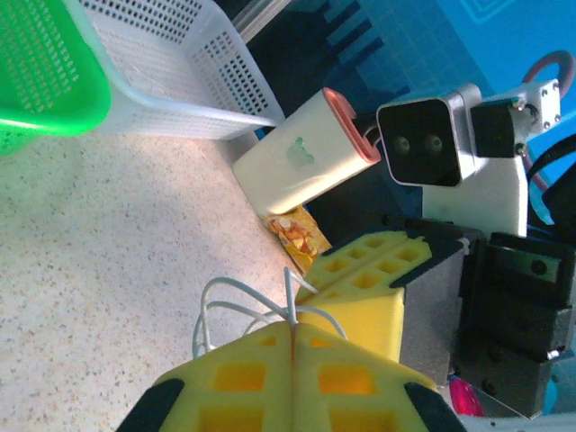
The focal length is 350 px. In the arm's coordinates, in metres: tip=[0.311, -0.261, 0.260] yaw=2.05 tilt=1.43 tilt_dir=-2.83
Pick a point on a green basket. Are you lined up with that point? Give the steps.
Green basket: at (55, 90)
Spot straight below the gripper: below the picture
Gap right in the picture ≈ -0.121 m
Gap up in the picture ≈ 0.260 m
Picture right, in the arm's axes = (cos(yaw), sin(yaw)) = (cos(2.05), sin(2.05)) = (-0.461, 0.887)
Picture up, in the arm's axes = (-sin(yaw), cos(yaw)) = (-0.887, -0.461)
Move = gap right × picture right + gap up × picture up = -0.121 × (-0.461, 0.887) + 0.260 × (-0.887, -0.461) = (-0.175, -0.227) m
New position = tip + move = (0.311, -0.261) + (-0.175, -0.227) = (0.136, -0.488) m
Length of the move = √((-0.175)² + (-0.227)²) = 0.287 m
Lined up (within 0.02 m)? 0.287 ≥ 0.02, so no
